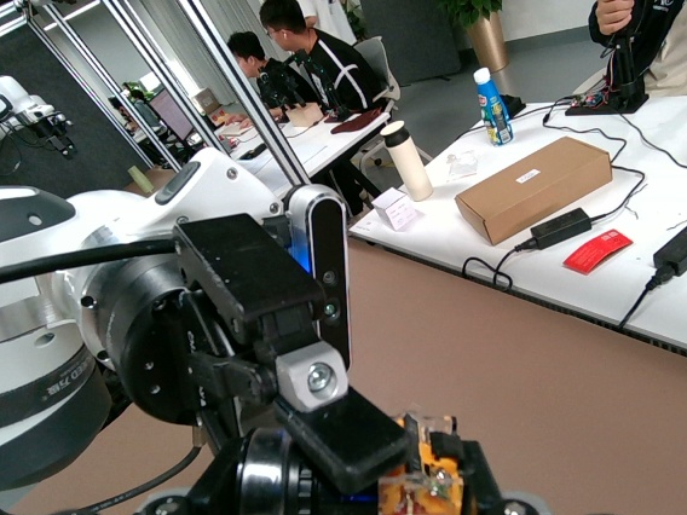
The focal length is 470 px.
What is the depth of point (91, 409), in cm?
27.1
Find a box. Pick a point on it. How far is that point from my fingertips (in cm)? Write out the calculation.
Where the fingertips would meet: at (357, 462), depth ≈ 16.4 cm
Box: at (570, 168), depth ≈ 97.1 cm
Ahead = object depth - fingertip depth = 97.1 - 16.4 = 80.7 cm
Right of the fingertips ≈ 38.9 cm
Down from the fingertips ≈ -31.7 cm
Total distance = √(ahead² + right² + down²) = √(80.7² + 38.9² + (-31.7)²) = 95.0 cm
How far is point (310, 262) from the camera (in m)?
0.20
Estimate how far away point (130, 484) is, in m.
0.94
